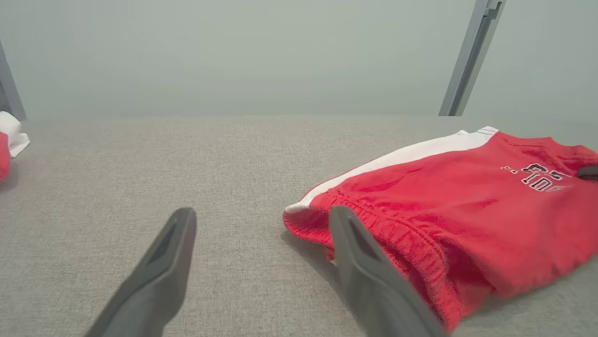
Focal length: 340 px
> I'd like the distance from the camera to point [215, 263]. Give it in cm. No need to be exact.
about 21 centimeters
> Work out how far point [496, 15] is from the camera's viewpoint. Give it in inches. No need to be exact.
about 29 inches
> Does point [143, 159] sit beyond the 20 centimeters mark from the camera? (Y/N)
Y
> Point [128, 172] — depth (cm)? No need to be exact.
about 29 centimeters
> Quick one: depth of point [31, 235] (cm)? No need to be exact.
about 22 centimeters
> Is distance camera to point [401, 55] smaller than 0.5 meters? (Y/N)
N
